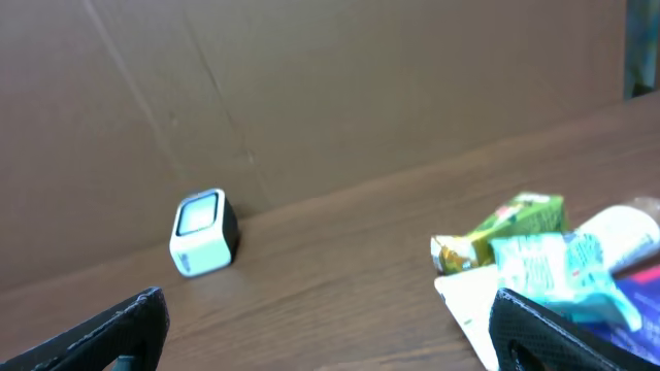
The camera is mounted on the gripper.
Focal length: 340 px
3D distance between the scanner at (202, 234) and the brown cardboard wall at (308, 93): 28.9 centimeters
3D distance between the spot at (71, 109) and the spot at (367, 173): 54.8 centimeters
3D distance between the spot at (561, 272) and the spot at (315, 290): 25.8 centimeters
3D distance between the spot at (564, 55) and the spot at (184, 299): 70.3 centimeters
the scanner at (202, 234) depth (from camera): 51.2 centimeters
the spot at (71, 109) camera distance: 59.6 centimeters
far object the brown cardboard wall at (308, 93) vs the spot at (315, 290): the brown cardboard wall at (308, 93)
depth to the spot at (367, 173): 63.0 centimeters
